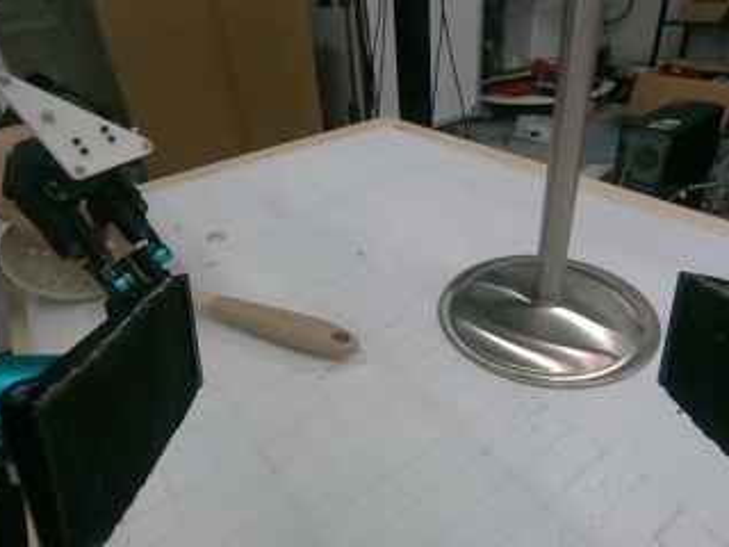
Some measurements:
The camera is separated from the spot at pixel (x=347, y=513) by 234 millimeters.
Of the spot at pixel (x=718, y=110) and the spot at pixel (x=648, y=240), the camera is closer to the spot at pixel (x=648, y=240).
The spot at pixel (x=28, y=115) sits 295 millimeters from the camera.
The spot at pixel (x=591, y=468) is at a depth of 241 millimeters.
Straight-line distance, the spot at pixel (x=28, y=115) to the spot at pixel (x=522, y=35): 3495 millimeters.
The segment joining the spot at pixel (x=591, y=468) and the spot at pixel (x=648, y=240) has a length of 251 millimeters.
From the camera's viewpoint, the farther of the spot at pixel (x=522, y=35) and the spot at pixel (x=142, y=356) is the spot at pixel (x=522, y=35).
